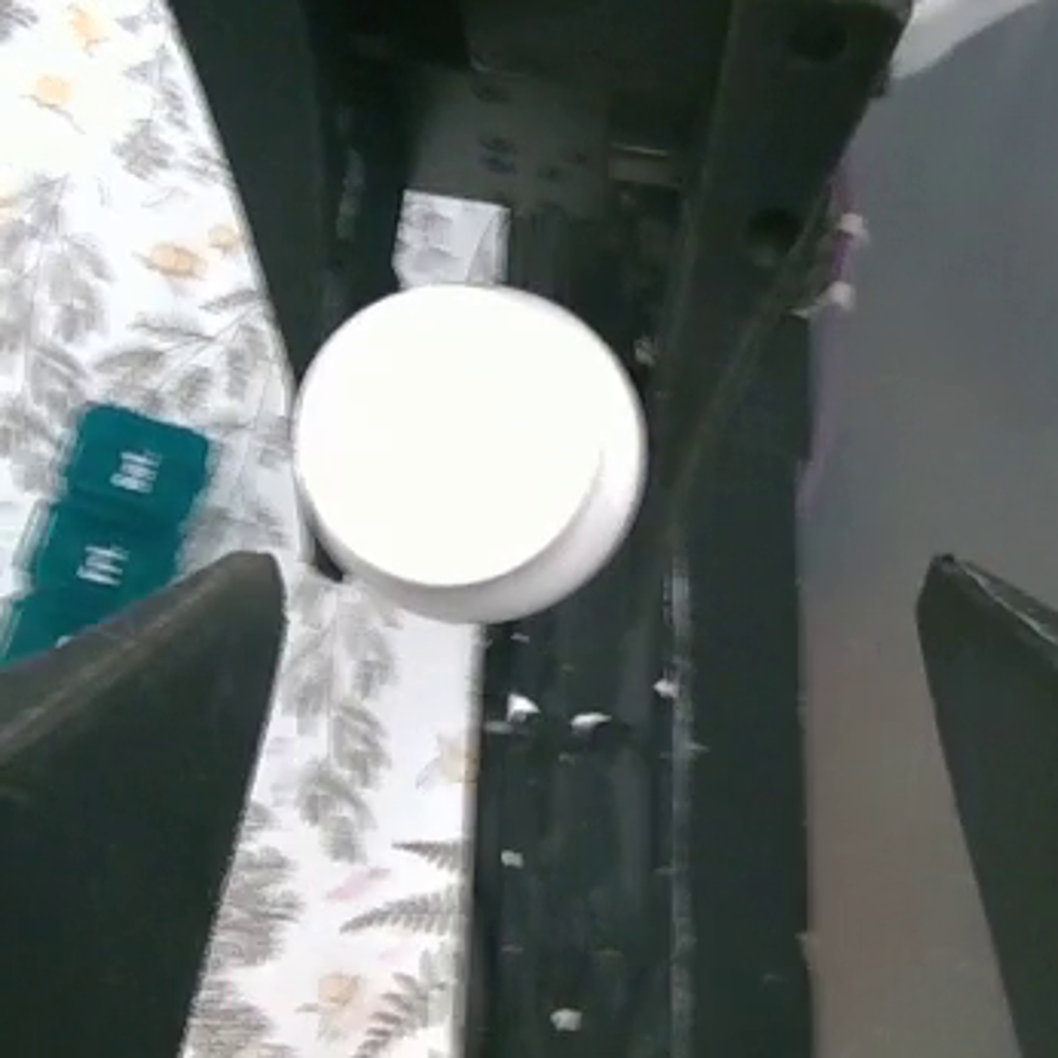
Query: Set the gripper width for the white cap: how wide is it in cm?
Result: 4.8 cm or so.
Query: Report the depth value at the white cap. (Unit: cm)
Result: Looks like 15.3 cm.
